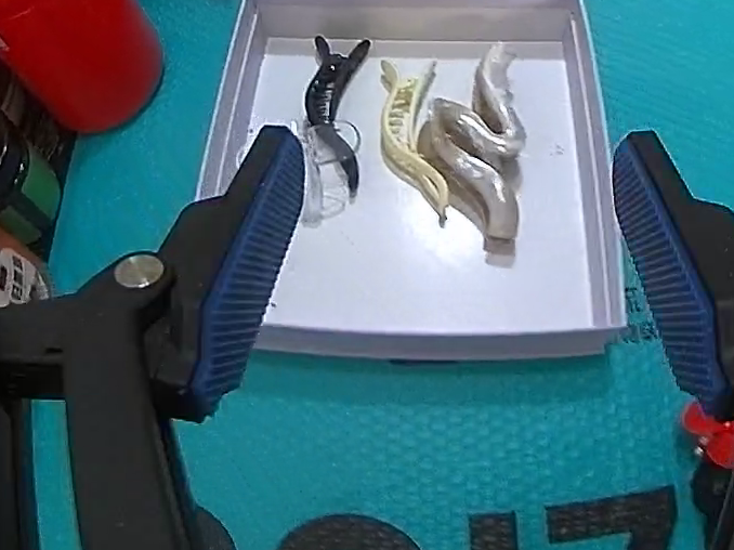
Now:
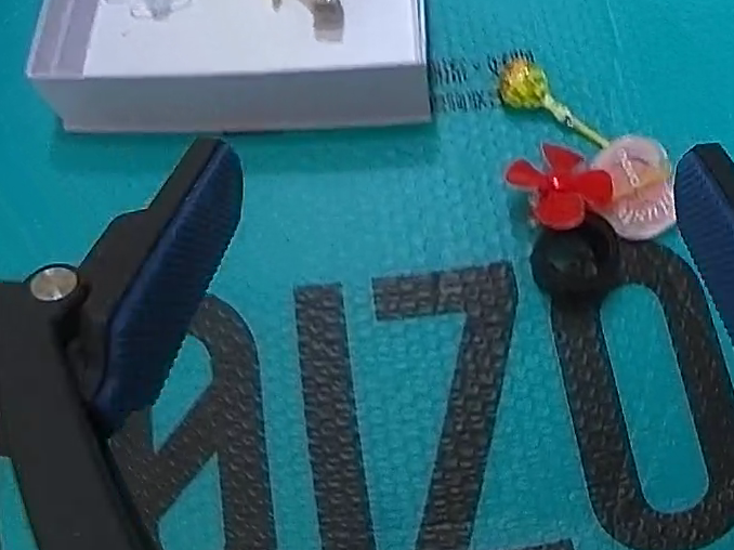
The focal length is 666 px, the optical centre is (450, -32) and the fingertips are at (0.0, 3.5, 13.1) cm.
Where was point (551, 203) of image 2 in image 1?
[719, 445]
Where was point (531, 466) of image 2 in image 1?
out of view
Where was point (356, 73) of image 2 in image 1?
[535, 320]
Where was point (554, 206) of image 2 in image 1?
[722, 447]
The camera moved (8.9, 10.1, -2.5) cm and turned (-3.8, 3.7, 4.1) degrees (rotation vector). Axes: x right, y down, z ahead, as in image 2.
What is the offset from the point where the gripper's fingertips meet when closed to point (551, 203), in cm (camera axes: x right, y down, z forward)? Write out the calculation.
Match in image 1: (719, 445)
Lens distortion: too large to triangulate
Depth ≈ 30.1 cm
Right of the camera ≈ 4.8 cm
Down from the camera ≈ 11.2 cm
Offset = (right, down, depth) − fingertips = (4.8, 11.2, 30.1) − (0.0, 3.5, 13.1) = (4.8, 7.7, 17.0) cm
Between the fingers? no
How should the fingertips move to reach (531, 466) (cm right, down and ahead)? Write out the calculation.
Match in image 1: out of view, so can't triangulate
Depth ≈ 23.9 cm
Right of the camera ≈ 3.7 cm
Down from the camera ≈ 22.6 cm
Offset = (right, down, depth) − fingertips = (3.7, 22.6, 23.9) − (0.0, 3.5, 13.1) = (3.7, 19.1, 10.8) cm
Between the fingers? no
